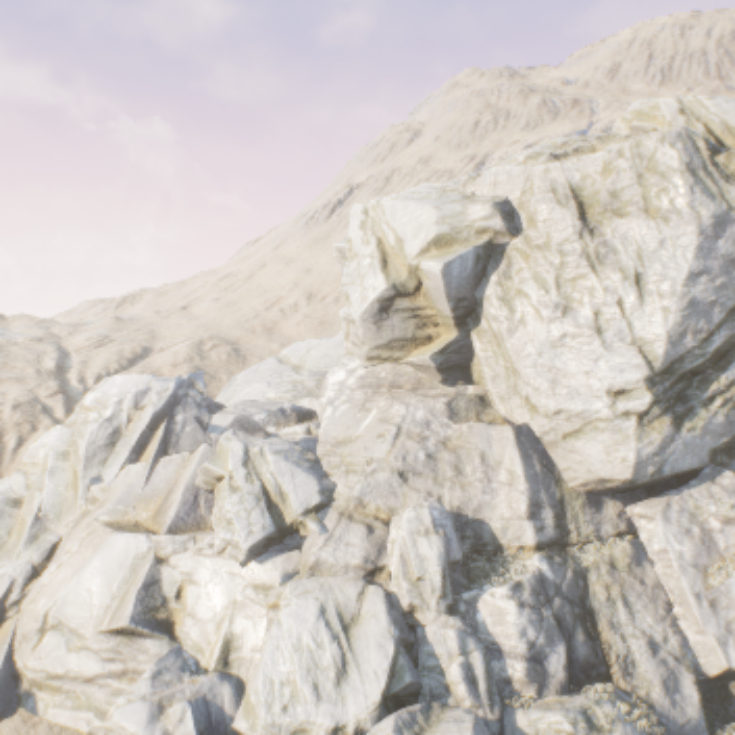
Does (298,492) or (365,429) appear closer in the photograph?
(298,492)

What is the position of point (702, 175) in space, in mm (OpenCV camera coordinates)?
(13085, -7519, 27215)

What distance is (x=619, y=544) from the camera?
25874 mm

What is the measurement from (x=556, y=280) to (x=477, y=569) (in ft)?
40.0

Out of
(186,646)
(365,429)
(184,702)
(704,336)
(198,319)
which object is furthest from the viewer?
(198,319)

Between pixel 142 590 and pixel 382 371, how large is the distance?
14.6m

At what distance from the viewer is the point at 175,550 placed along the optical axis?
26.1m

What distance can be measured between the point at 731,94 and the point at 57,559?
248 ft

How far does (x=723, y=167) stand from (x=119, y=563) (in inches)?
1145

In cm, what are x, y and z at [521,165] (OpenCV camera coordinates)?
(704, -935, 3152)

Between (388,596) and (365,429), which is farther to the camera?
(365,429)

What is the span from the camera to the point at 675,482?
27255mm

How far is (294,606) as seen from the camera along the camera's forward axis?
2341cm

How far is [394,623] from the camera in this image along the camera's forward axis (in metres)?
22.6

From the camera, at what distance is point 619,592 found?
24.8m

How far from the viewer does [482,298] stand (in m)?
30.3

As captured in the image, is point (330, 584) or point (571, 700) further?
point (330, 584)

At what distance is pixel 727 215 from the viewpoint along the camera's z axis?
1039 inches

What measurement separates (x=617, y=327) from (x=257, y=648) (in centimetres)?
1803

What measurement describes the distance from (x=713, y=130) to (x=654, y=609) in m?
20.0

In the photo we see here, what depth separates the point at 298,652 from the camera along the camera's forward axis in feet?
71.4

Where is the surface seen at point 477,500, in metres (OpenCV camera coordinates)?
(4.27, 5.29, 26.66)

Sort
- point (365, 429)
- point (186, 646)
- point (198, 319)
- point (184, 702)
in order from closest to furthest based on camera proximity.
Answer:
point (184, 702) < point (186, 646) < point (365, 429) < point (198, 319)
